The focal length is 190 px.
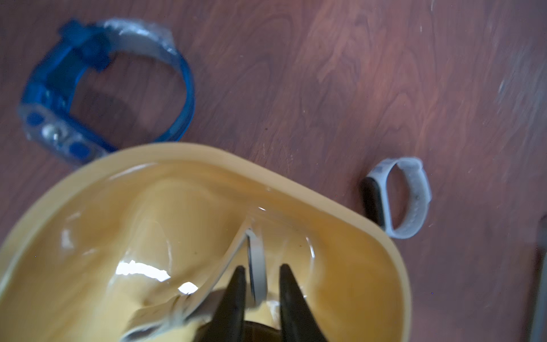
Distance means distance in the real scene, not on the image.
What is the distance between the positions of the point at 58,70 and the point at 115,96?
0.03 meters

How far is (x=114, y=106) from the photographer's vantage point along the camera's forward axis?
109mm

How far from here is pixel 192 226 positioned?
0.13 m

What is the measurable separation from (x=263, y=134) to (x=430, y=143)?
0.616 feet

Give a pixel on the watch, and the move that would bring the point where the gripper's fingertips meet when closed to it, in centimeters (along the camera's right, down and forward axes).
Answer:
(257, 260), offset (-0.4, -1.0, -0.5)

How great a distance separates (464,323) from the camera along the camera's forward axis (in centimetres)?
22.3

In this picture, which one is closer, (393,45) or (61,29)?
(61,29)

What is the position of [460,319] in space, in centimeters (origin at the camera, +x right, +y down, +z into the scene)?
(22.7, 16.2, 22.1)

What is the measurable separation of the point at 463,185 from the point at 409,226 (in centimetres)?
10.4

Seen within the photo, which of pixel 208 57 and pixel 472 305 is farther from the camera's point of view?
pixel 472 305

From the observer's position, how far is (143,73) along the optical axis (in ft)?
0.37

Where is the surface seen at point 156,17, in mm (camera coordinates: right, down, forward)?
(-65, -85, 116)

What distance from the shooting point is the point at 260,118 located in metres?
0.14

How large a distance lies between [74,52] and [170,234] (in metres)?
0.11

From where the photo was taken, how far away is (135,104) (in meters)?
0.11

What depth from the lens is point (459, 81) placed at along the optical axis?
0.714ft

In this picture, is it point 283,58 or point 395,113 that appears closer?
point 283,58

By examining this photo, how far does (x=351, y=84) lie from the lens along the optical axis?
16.7cm
